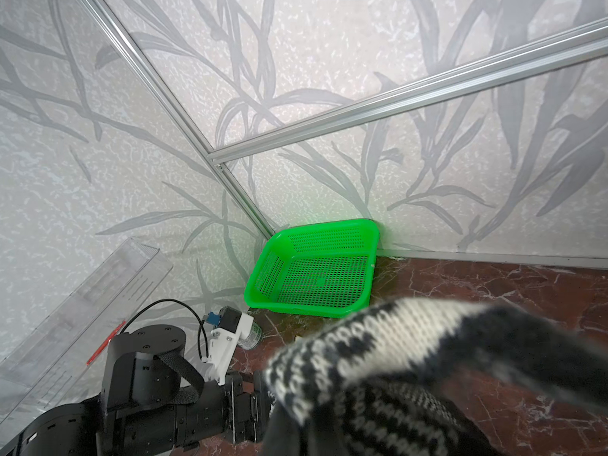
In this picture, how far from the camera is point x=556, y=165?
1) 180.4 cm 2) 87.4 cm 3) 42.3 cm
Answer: 3) 42.3 cm
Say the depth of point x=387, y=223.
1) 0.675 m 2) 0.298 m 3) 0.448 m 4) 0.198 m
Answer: 1) 0.675 m
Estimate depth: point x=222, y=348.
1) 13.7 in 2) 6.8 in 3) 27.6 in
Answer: 1) 13.7 in
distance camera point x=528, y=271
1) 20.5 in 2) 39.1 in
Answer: 1) 20.5 in
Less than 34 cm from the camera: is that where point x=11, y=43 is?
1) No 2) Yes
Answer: 1) No
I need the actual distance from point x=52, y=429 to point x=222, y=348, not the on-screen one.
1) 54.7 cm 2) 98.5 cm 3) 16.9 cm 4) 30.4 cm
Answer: 3) 16.9 cm
